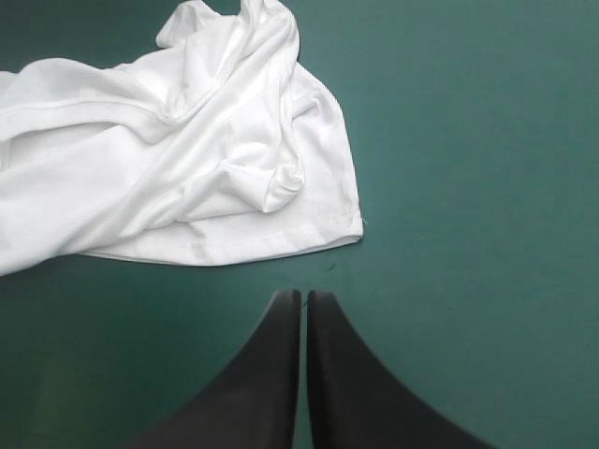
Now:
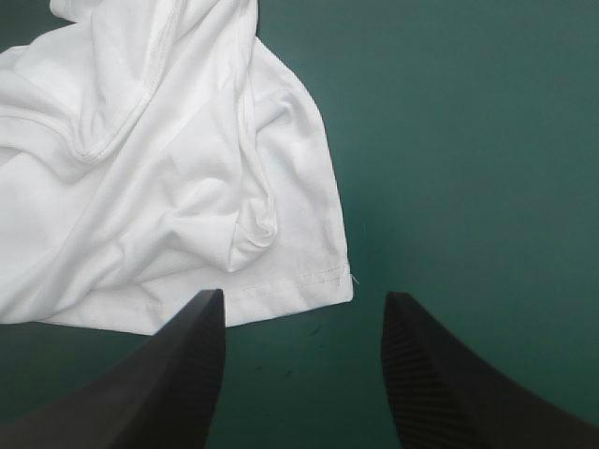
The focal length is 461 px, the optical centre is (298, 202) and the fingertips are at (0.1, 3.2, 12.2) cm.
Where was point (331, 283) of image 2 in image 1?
[345, 223]
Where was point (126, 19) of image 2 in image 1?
[210, 40]
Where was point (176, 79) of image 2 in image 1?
[238, 79]
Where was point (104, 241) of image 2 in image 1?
[168, 184]
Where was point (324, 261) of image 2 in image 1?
[340, 208]
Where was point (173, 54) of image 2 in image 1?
[238, 65]
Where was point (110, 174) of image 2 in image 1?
[182, 136]
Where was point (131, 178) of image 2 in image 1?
[197, 139]
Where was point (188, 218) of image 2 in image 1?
[237, 166]
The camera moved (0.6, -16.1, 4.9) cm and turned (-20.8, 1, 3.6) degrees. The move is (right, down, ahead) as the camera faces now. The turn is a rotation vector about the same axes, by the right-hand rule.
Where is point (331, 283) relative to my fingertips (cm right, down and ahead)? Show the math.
Match in image 1: (345, 223)
Lens distortion: small
Corrected for the turn = (345, 223) rotated by (20.8, -1, -3.6) degrees = (335, 48)
Shift in y = 48 - 283 = -235 px
Pixels from centre = 48 - 202 = -154 px
Depth = (focal length · move down - pixels from centre · move ahead) / shift = (461 · (-16.1) - (-154) · 4.9) / (-235) = (-7422.1 - (-754.6)) / (-235) = -6667.5 / (-235) = 28.4 cm
Right of the camera = (x - centre x) · depth / focal length = (331 - 298) · 28.4 / 461 = 2.0 cm
Down from the camera = (y - centre y) · depth / focal length = (283 - 202) · 28.4 / 461 = 5.0 cm
From the fingertips = (right, down, depth) - fingertips = (2.0, 5.0, 28.4) - (0.1, 3.2, 12.2) = (1.9, 1.8, 16.2) cm
Is that point where the fingertips would close? no
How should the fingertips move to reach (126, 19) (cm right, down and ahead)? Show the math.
Match in image 1: (210, 40)
Lens distortion: small
Corrected for the turn = (210, 40) rotated by (20.8, -1, -3.6) degrees = (162, -180)
Shift in y = -180 - 19 = -199 px
Pixels from centre = -180 - 202 = -382 px
Depth = (focal length · move down - pixels from centre · move ahead) / shift = (461 · (-16.1) - (-382) · 4.9) / (-199) = (-7422.1 - (-1871.8)) / (-199) = -5550.3 / (-199) = 27.9 cm
Right of the camera = (x - centre x) · depth / focal length = (126 - 298) · 27.9 / 461 = -10.4 cm
Down from the camera = (y - centre y) · depth / focal length = (19 - 202) · 27.9 / 461 = -11.1 cm
From the fingertips = (right, down, depth) - fingertips = (-10.4, -11.1, 27.9) - (0.1, 3.2, 12.2) = (-10.5, -14.3, 15.7) cm
Is that point where the fingertips would close? no
